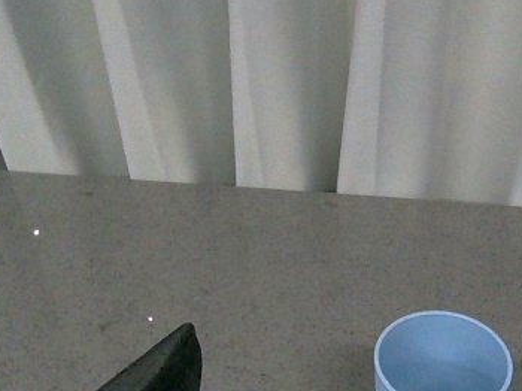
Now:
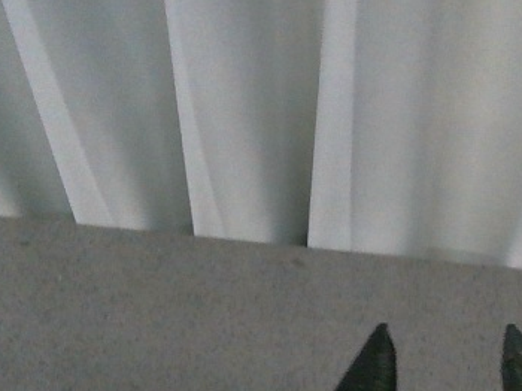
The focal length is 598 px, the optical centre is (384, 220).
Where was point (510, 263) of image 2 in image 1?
[513, 202]
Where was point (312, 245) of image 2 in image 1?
[341, 191]
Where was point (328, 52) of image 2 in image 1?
[362, 14]
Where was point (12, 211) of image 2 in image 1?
[74, 170]
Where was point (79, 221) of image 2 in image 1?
[134, 177]
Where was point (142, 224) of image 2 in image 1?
[190, 178]
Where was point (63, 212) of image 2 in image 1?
[118, 171]
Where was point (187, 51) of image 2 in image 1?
[244, 15]
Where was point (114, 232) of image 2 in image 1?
[165, 184]
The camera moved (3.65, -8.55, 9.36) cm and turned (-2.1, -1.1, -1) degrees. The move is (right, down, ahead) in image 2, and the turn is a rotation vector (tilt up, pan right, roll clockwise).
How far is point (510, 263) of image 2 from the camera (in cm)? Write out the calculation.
Match in image 1: (513, 202)
Lens distortion: small
Corrected for the turn = (513, 202) rotated by (2.1, 1.1, 1) degrees = (526, 182)
Parallax in y = 182 - 263 = -81 px
Pixels from centre = 182 - 220 = -38 px
Depth = (focal length × move down - pixels from centre × move ahead) / parallax = (598 × (-8.55) - (-38) × 9.36) / (-81) = (-5112.9 - (-355.68)) / (-81) = -4757.22 / (-81) = 58.7 cm
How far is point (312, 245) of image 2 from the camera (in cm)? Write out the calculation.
Match in image 1: (341, 191)
Lens distortion: small
Corrected for the turn = (341, 191) rotated by (2.1, 1.1, 1) degrees = (353, 168)
Parallax in y = 168 - 245 = -77 px
Pixels from centre = 168 - 220 = -52 px
Depth = (focal length × move down - pixels from centre × move ahead) / parallax = (598 × (-8.55) - (-52) × 9.36) / (-77) = (-5112.9 - (-486.72)) / (-77) = -4626.18 / (-77) = 60.1 cm
